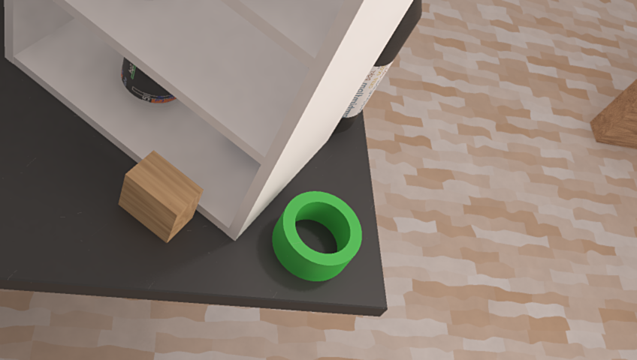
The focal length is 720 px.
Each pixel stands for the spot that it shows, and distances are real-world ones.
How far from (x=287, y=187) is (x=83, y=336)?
0.68 metres

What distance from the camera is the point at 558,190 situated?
2127 mm

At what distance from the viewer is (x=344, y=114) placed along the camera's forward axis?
1044mm

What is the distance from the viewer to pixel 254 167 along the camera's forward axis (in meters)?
0.98

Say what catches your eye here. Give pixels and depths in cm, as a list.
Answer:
- block (159, 196): 84.2 cm

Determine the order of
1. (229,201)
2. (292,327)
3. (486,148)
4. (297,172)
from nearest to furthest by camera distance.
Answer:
(229,201) < (297,172) < (292,327) < (486,148)

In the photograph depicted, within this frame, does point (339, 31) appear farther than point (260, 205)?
No

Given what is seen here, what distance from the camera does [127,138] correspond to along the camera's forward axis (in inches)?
36.85

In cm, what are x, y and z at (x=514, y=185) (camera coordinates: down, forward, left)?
(1.6, 207.6, -56.4)

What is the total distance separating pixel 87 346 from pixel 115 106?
66.6 centimetres

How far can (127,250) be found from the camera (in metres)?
0.87

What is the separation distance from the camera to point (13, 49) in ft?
3.06

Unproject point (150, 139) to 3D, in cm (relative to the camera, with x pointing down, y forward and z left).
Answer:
(-5.3, 94.7, 22.1)

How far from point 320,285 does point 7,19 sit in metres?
0.52

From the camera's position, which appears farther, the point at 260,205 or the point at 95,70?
the point at 95,70

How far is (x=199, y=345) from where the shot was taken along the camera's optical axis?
4.948 feet

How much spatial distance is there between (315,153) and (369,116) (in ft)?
3.29

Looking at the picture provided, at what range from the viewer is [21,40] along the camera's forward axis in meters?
0.94
